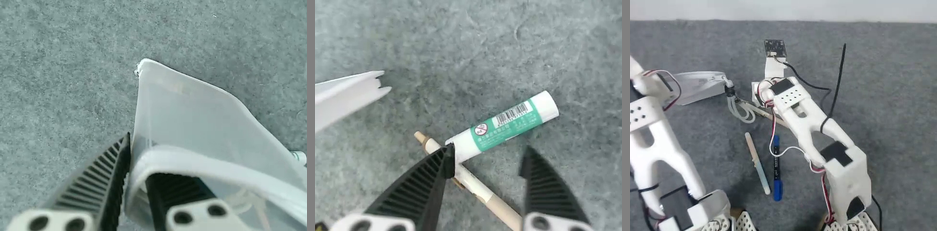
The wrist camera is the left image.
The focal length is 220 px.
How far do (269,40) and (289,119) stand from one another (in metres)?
0.118

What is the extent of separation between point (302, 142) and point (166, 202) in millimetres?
312

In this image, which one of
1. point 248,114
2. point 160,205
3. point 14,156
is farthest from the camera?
point 248,114

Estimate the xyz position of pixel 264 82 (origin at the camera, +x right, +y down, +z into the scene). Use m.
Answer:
(0.159, -0.049, 0.310)

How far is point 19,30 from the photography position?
0.266 metres

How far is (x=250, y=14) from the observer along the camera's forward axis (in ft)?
1.026

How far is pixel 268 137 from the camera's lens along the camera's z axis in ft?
0.973

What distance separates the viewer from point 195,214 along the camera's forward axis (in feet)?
0.239

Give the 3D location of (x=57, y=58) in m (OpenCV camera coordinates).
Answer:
(-0.120, -0.073, 0.271)

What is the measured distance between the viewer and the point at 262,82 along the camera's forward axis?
1.015 feet

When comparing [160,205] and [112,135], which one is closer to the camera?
[160,205]

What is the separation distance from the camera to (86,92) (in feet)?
0.903

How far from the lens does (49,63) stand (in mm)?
270

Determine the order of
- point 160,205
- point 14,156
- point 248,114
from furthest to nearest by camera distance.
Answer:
point 248,114, point 14,156, point 160,205

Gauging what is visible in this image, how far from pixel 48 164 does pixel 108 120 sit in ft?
0.294

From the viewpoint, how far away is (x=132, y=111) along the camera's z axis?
281 millimetres

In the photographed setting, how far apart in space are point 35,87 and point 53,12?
0.315 ft

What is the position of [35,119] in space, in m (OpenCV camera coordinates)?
(-0.145, 0.004, 0.267)

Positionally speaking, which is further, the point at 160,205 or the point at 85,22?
the point at 85,22

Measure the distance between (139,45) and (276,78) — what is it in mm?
202

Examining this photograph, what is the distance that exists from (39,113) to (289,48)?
35.8 centimetres

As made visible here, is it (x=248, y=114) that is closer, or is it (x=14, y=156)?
(x=14, y=156)

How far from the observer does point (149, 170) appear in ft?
0.327
